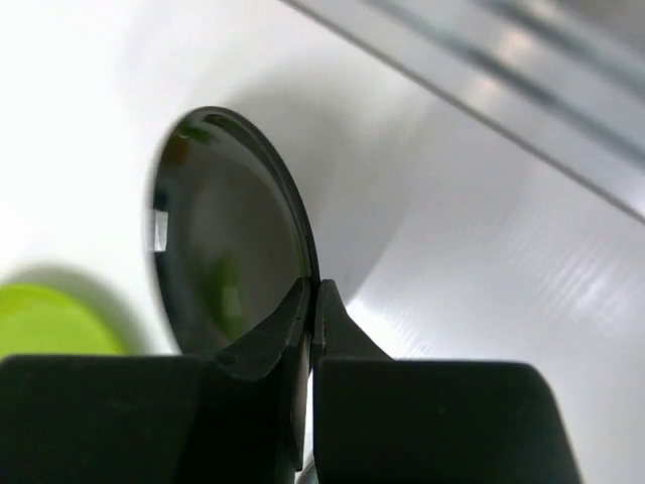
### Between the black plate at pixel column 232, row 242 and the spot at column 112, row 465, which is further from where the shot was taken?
It's the black plate at pixel column 232, row 242.

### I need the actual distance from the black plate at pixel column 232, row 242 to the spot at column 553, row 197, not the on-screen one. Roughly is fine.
I get 7 inches.

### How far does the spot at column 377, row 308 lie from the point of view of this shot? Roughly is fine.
I'd say 9 inches.

